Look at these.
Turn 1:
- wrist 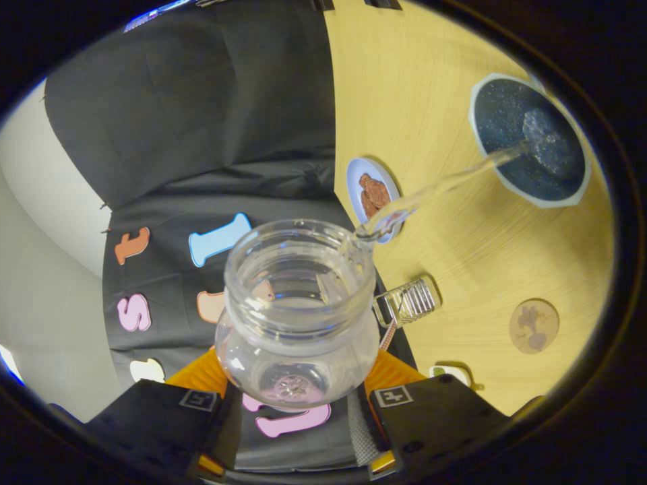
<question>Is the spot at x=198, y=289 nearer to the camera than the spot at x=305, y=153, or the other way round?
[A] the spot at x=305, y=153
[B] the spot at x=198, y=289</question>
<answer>[B] the spot at x=198, y=289</answer>
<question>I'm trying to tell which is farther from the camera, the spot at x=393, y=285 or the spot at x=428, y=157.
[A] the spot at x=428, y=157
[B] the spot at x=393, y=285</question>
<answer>[B] the spot at x=393, y=285</answer>
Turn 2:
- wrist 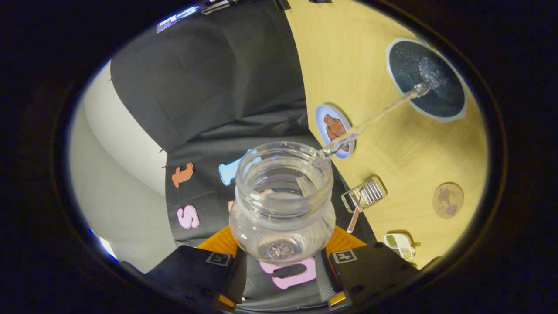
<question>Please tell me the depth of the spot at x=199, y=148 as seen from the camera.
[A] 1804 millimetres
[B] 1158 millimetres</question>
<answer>[B] 1158 millimetres</answer>
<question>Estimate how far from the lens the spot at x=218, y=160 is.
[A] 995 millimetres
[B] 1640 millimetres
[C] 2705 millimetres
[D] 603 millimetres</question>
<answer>[A] 995 millimetres</answer>
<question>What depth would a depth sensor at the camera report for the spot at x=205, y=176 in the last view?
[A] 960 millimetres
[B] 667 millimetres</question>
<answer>[A] 960 millimetres</answer>
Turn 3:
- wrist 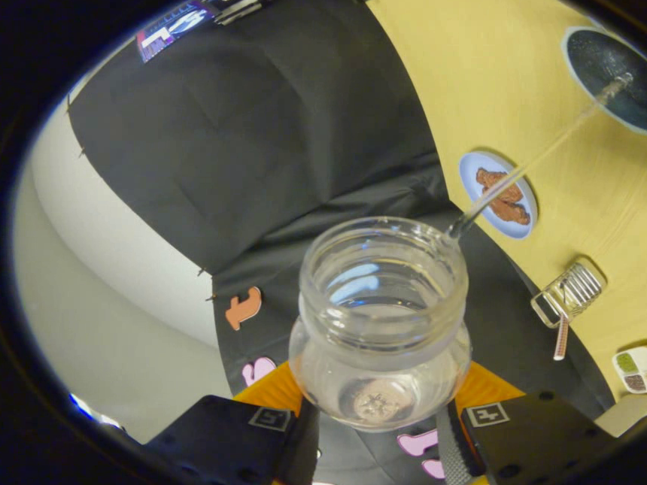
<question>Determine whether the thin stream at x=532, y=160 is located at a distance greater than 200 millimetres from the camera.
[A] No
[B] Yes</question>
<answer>[B] Yes</answer>
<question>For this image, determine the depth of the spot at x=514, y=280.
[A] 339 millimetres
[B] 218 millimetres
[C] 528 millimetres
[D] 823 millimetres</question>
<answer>[C] 528 millimetres</answer>
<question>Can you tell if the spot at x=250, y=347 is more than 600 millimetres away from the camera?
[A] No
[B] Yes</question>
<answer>[B] Yes</answer>
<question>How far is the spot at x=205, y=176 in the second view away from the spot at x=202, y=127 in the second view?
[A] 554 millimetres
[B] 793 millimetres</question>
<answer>[A] 554 millimetres</answer>
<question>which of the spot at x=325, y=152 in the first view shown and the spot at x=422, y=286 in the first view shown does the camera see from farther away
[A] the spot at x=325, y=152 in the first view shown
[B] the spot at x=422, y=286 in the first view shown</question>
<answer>[A] the spot at x=325, y=152 in the first view shown</answer>
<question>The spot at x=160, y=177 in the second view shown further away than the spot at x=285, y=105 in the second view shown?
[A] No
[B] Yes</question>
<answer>[B] Yes</answer>
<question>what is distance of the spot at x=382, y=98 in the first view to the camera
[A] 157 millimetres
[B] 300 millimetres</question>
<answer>[B] 300 millimetres</answer>
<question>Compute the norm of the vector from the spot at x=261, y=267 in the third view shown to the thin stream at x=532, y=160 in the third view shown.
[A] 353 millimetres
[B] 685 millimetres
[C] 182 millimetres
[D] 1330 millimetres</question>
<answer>[D] 1330 millimetres</answer>
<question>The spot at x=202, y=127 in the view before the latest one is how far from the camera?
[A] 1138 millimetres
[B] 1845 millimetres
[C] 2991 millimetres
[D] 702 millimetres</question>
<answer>[A] 1138 millimetres</answer>
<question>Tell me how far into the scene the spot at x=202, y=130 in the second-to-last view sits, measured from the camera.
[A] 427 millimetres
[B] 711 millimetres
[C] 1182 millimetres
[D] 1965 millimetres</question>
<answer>[C] 1182 millimetres</answer>
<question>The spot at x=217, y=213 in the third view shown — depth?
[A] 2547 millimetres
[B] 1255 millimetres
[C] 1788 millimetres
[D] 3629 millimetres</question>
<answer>[B] 1255 millimetres</answer>
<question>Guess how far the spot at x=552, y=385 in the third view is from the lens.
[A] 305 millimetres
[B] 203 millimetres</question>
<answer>[A] 305 millimetres</answer>
